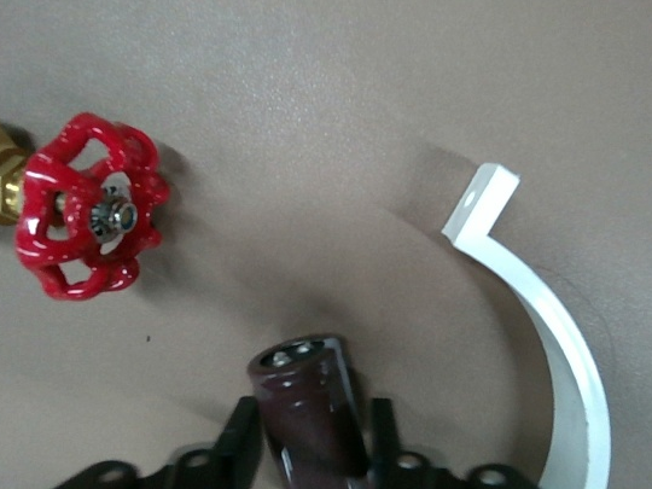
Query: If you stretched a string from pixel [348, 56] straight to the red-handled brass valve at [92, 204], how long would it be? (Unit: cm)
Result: 8.8 centimeters
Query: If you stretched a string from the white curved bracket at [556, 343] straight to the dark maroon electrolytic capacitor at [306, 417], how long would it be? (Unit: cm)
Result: 7.8 centimeters
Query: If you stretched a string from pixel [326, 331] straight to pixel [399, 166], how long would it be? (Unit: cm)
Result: 6.1 centimeters
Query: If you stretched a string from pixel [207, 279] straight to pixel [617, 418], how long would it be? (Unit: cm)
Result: 15.2 centimeters
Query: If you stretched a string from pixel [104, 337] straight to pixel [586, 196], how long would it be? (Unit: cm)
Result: 17.1 centimeters
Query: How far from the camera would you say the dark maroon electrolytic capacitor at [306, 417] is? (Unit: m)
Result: 0.133 meters
